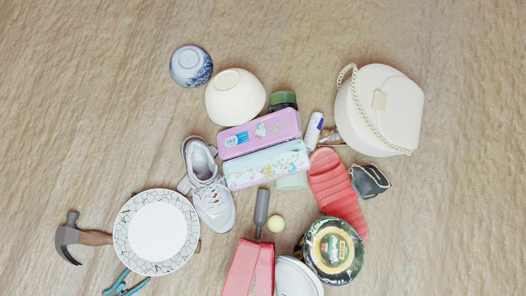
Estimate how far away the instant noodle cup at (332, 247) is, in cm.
81.5
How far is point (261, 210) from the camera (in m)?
0.86
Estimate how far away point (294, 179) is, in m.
0.85
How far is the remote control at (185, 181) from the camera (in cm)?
90.2
